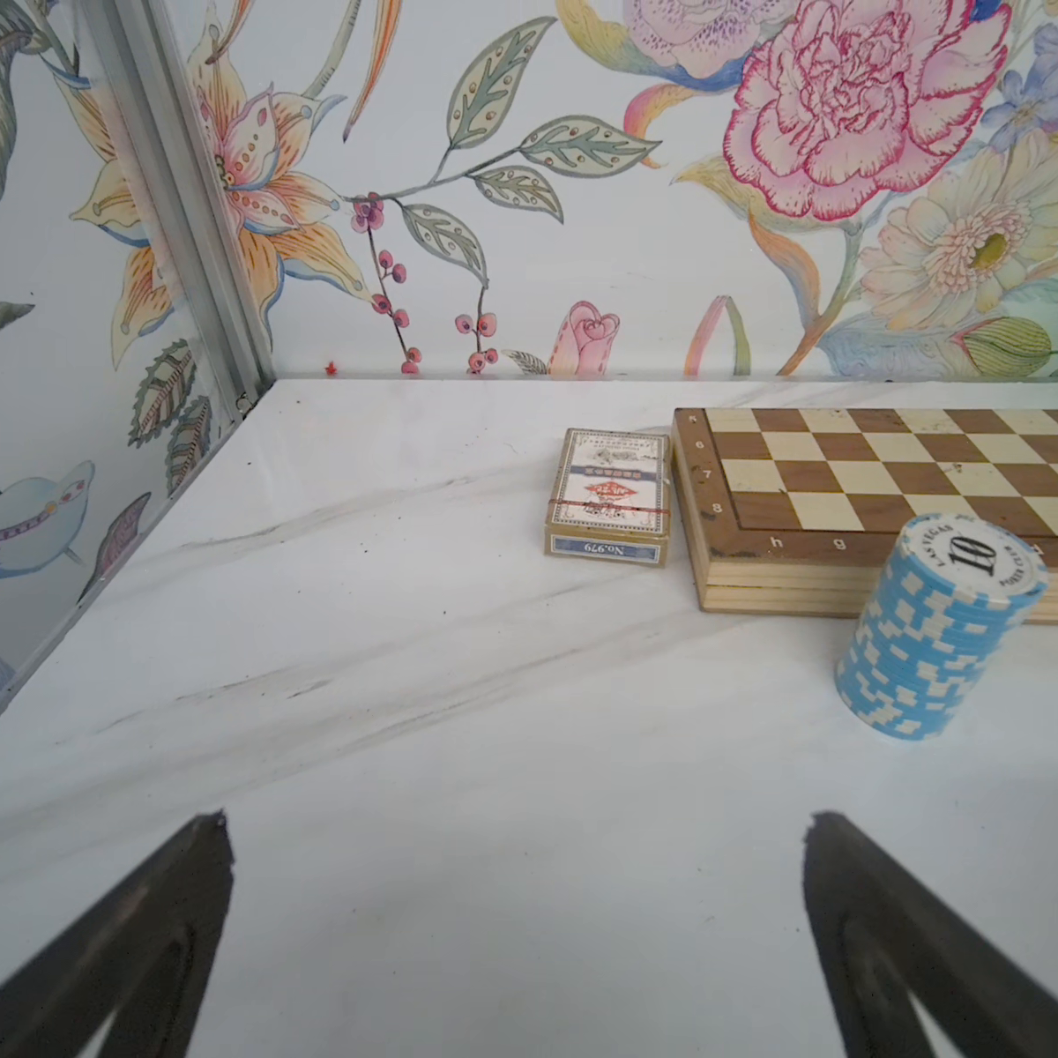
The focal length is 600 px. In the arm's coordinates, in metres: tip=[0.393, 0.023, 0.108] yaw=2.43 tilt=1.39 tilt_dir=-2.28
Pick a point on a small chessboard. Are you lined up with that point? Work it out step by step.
Small chessboard: at (805, 487)
Where the gripper would land if lowered vertically: (533, 1054)
Gap right in the picture ≈ 0.135 m
Gap up in the picture ≈ 0.182 m
Picture right, in the arm's axes = (cos(yaw), sin(yaw)) = (cos(2.43), sin(2.43)) = (-0.757, 0.653)
Picture up, in the arm's axes = (-sin(yaw), cos(yaw)) = (-0.653, -0.757)
Move = gap right × picture right + gap up × picture up = 0.135 × (-0.757, 0.653) + 0.182 × (-0.653, -0.757) = (-0.221, -0.050) m
New position = tip + move = (0.393, 0.023) + (-0.221, -0.050) = (0.172, -0.027) m
Distance to move = √((-0.221)² + (-0.050)²) = 0.227 m
Lined up (within 0.02 m)? 0.227 ≥ 0.02, so no
